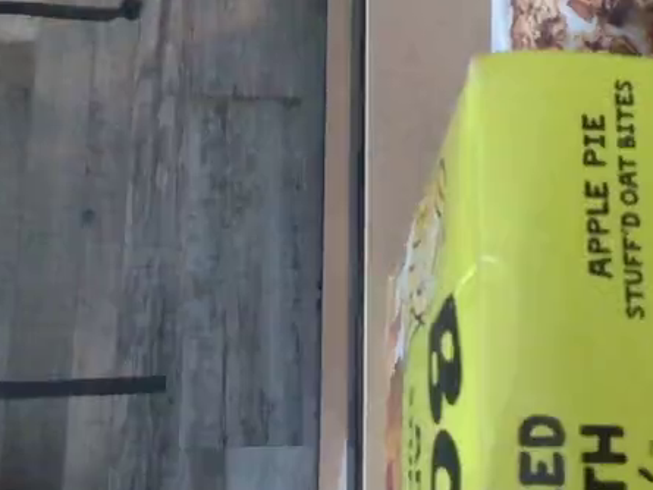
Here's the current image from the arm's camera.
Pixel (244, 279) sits 105.0cm from the camera.
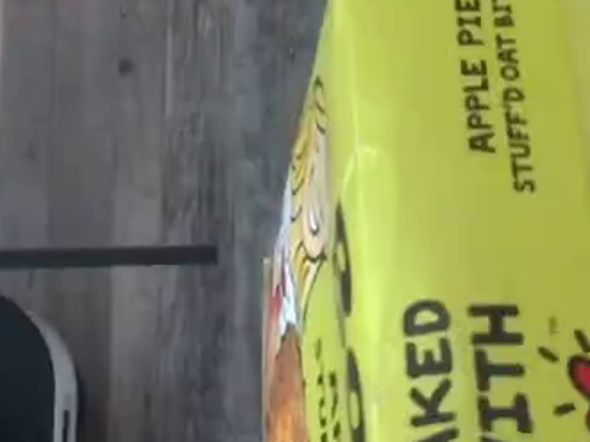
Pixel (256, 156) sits 109.0cm from the camera.
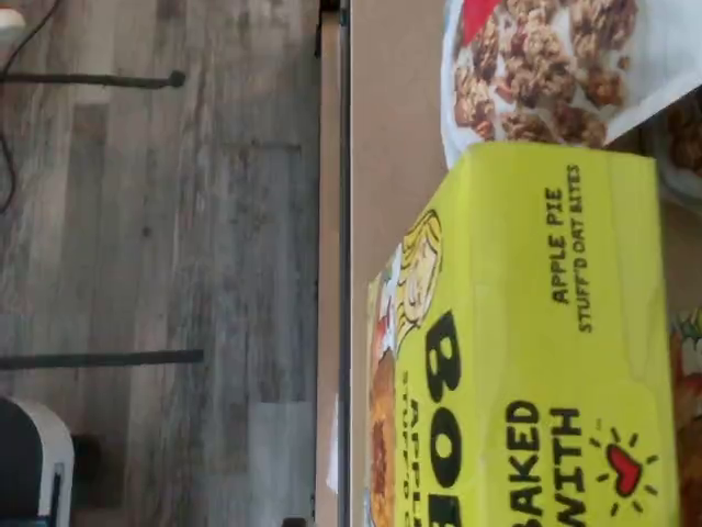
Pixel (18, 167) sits 106.6cm from the camera.
